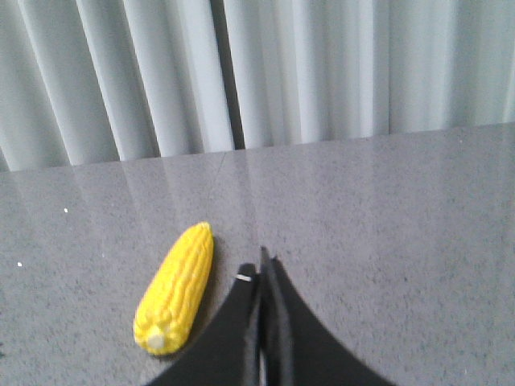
* **depth to the corn:** 13.6 inches
* **the corn width across:** 1.9 inches
